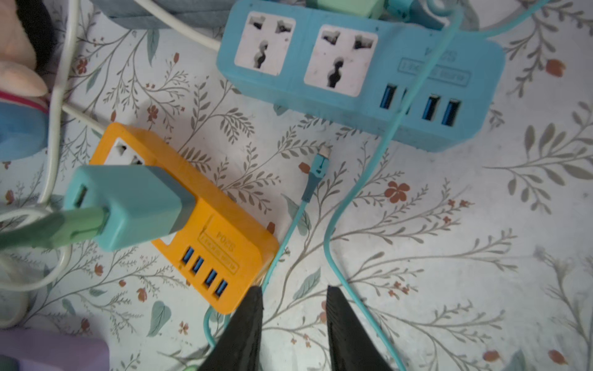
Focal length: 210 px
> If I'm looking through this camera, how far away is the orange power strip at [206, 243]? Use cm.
It's about 13.9 centimetres away.
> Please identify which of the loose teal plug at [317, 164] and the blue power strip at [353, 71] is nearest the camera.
It looks like the blue power strip is nearer.
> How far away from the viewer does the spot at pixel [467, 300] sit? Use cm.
Maybe 12.9 centimetres.
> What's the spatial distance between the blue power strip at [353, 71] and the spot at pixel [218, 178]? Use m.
Best guess: 0.123 metres.
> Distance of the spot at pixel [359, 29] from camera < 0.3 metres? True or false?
True
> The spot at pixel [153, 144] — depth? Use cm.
Roughly 16.4 centimetres.
